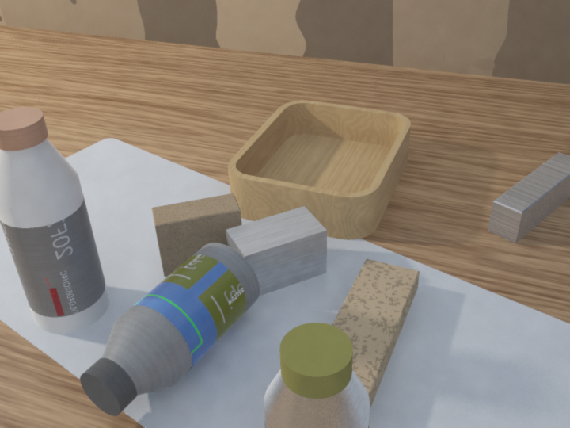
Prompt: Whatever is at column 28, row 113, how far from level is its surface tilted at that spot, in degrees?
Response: 0 degrees

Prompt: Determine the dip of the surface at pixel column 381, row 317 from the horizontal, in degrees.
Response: 0 degrees

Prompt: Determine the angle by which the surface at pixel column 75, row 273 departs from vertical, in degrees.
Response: 0 degrees

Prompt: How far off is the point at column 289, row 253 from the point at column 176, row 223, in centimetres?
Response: 8cm

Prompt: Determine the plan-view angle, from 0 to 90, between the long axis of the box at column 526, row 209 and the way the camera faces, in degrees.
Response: 47 degrees

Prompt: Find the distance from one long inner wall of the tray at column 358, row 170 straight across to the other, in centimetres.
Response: 11cm

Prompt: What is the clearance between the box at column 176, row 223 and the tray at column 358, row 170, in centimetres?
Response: 3cm

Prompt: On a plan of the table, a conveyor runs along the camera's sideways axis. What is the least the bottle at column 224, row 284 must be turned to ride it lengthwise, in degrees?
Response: 57 degrees

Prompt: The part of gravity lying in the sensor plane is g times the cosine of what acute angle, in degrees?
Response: 34 degrees

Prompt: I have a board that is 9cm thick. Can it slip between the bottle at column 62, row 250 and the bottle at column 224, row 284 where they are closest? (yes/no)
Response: no

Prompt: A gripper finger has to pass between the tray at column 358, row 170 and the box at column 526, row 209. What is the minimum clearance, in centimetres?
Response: 8cm

